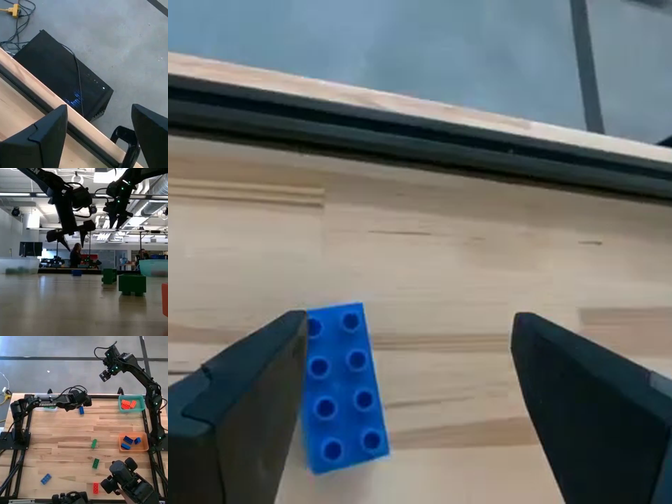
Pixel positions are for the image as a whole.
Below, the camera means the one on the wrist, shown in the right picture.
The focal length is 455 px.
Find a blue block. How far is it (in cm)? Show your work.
Pixel: (343, 385)
Opposite edges: (321, 308), (350, 465)
Apparent span = √((350 - 321)² + (465 - 308)²) = 160 px
True span ≈ 6.4 cm
Distance = focal length × true span / apparent span = 455 × 6.4 / 160 = 18.2 cm
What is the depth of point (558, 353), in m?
0.085
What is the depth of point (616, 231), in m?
0.276
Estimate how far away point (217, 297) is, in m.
0.200
